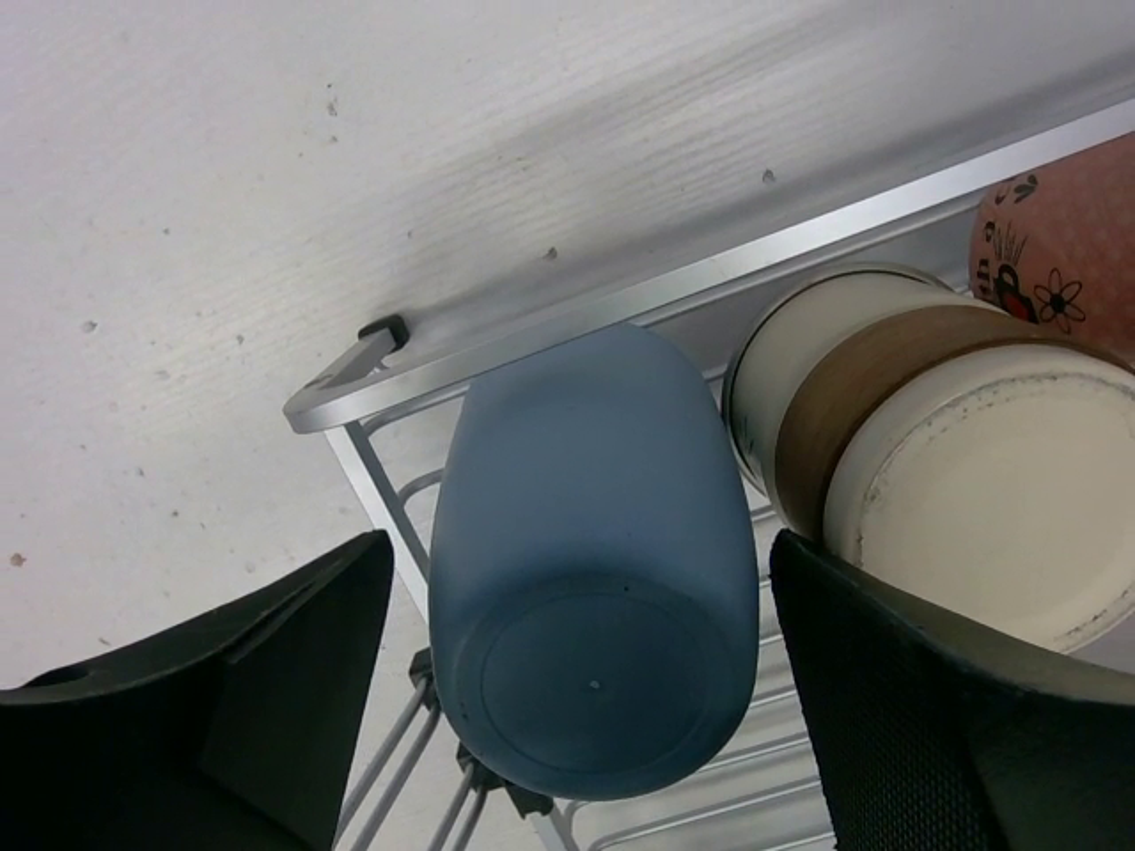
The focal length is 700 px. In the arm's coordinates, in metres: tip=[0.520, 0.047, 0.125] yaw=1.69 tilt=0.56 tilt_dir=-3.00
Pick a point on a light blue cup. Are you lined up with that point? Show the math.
Light blue cup: at (593, 577)
Spot straight below the gripper: (575, 520)
Offset right in the image ≈ 0.004 m
Offset up in the image ≈ 0.011 m (measured parallel to the ground, though from here the point appears below the landing spot)
Image right, in the arm's axes = (cos(yaw), sin(yaw)) = (cos(1.69), sin(1.69)) = (-0.119, 0.993)
Image up, in the arm's axes = (-sin(yaw), cos(yaw)) = (-0.993, -0.119)
Move = offset right · image right + offset up · image up = 0.004 · (-0.119, 0.993) + 0.011 · (-0.993, -0.119) = (-0.011, 0.003) m
Goal = tip + move = (0.520, 0.047) + (-0.011, 0.003) = (0.509, 0.050) m
Length of the move = √((-0.011)² + 0.003²) = 0.011 m
Lined up (within 0.02 m)? 0.011 < 0.02, so yes
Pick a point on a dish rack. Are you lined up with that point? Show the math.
Dish rack: at (758, 796)
Spot straight below the gripper: (575, 520)
Offset right in the image ≈ 0.080 m
Offset up in the image ≈ -0.196 m
Image right, in the arm's axes = (cos(yaw), sin(yaw)) = (cos(1.69), sin(1.69)) = (-0.119, 0.993)
Image up, in the arm's axes = (-sin(yaw), cos(yaw)) = (-0.993, -0.119)
Move = offset right · image right + offset up · image up = 0.080 · (-0.119, 0.993) + (-0.196) · (-0.993, -0.119) = (0.185, 0.103) m
Goal = tip + move = (0.520, 0.047) + (0.185, 0.103) = (0.705, 0.150) m
Length of the move = √(0.185² + 0.103²) = 0.212 m
Lined up (within 0.02 m)? 0.212 ≥ 0.02, so no
